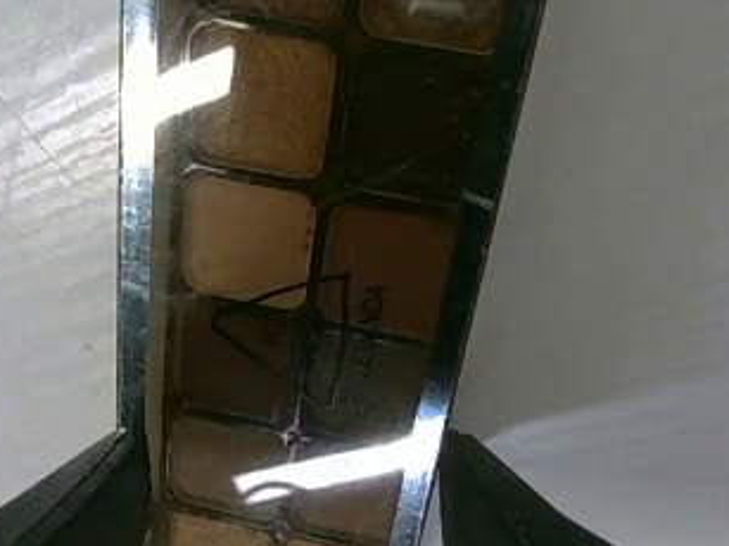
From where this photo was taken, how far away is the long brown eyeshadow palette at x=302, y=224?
12.7 cm

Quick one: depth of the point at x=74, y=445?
16.3 cm

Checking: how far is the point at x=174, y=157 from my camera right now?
12.5 cm

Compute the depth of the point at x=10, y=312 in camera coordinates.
15.3 cm

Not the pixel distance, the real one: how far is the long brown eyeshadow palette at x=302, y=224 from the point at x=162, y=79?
2.6 cm

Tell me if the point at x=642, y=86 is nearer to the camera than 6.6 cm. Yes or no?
No

